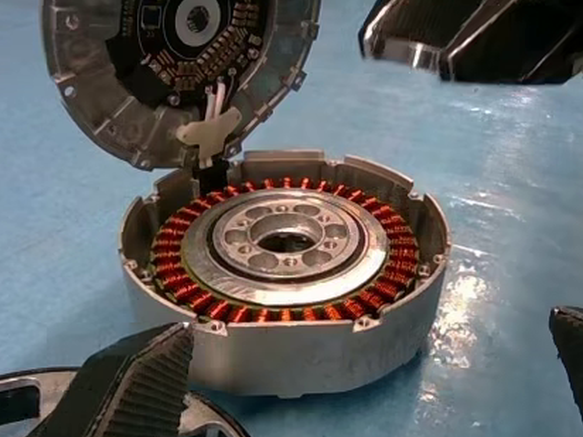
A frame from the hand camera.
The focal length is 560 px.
camera-to-point at (428,112) distance: 295 mm
the point at (497,12) camera distance: 87 mm
the point at (316,173) depth value: 190 mm
